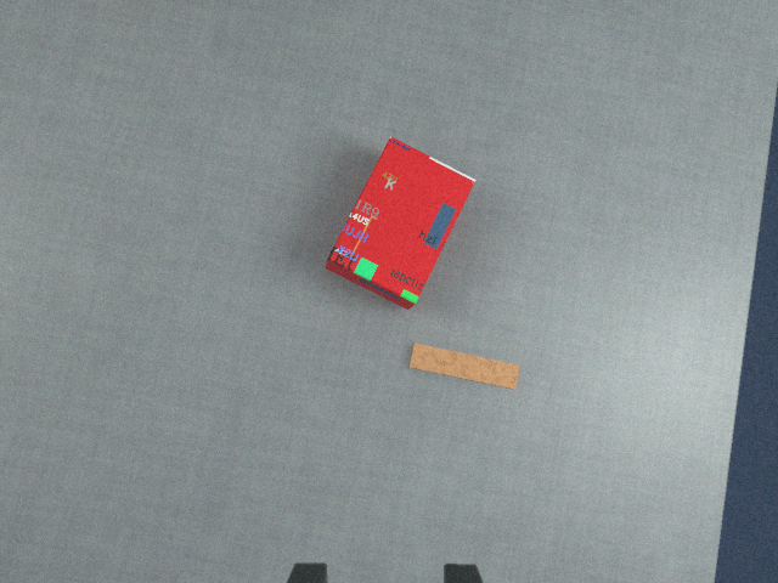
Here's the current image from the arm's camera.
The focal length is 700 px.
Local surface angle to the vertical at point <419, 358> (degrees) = 90°
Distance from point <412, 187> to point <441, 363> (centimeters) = 10 centimeters
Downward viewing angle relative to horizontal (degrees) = 80°
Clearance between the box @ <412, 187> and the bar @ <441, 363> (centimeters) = 2 centimeters
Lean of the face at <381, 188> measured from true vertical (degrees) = 90°
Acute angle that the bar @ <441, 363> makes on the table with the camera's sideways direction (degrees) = 11°
